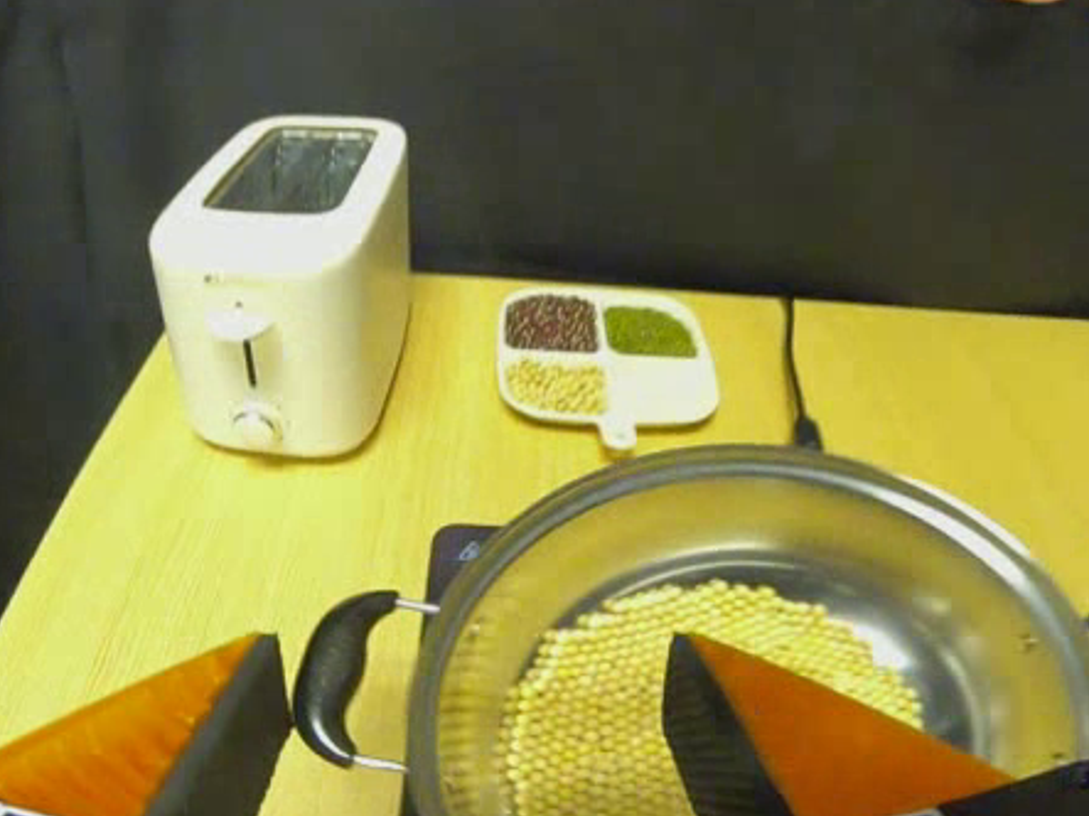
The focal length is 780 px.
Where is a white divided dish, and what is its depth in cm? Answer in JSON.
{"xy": [660, 392], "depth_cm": 54.4}
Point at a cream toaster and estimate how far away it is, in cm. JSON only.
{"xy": [288, 224], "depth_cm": 42.3}
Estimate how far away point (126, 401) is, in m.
0.50
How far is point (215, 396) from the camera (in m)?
0.45
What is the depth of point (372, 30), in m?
0.55
